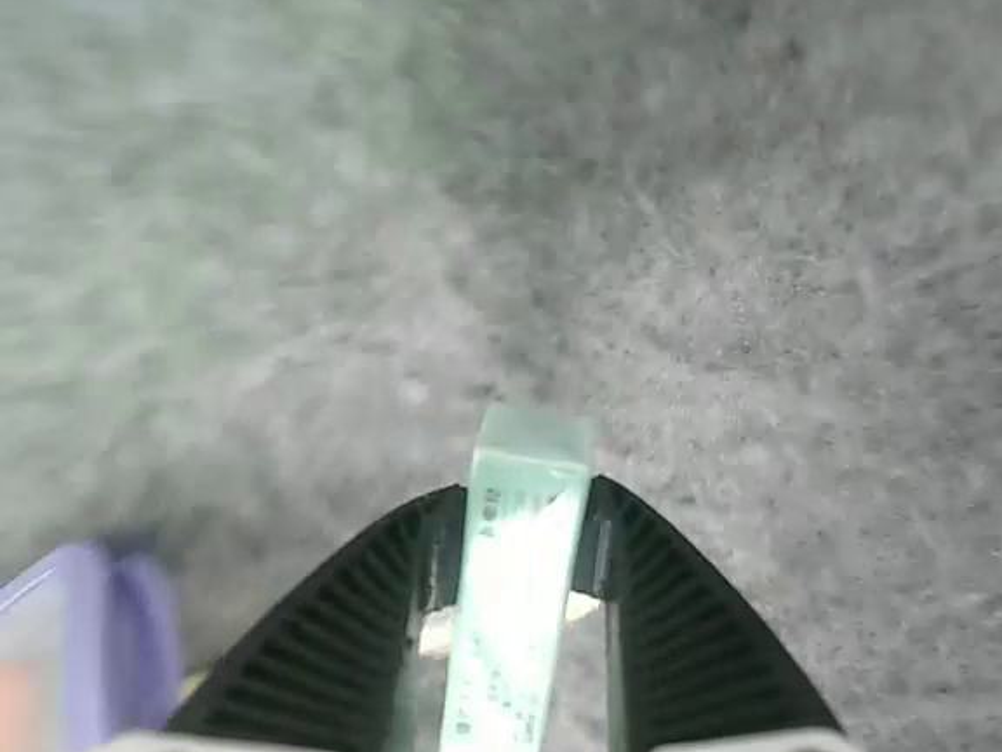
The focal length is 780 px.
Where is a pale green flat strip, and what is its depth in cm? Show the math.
Pixel: (514, 610)
Opposite edges: (458, 589), (566, 609)
Apparent size = √((566 − 458)² + (609 − 589)²) = 110 px
Actual size ≈ 1.7 cm
Depth = focal length × actual size ÷ apparent size = 780 × 1.7 ÷ 110 = 12.1 cm
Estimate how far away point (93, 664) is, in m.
0.169
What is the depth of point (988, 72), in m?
0.146
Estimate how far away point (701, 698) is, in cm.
8.5
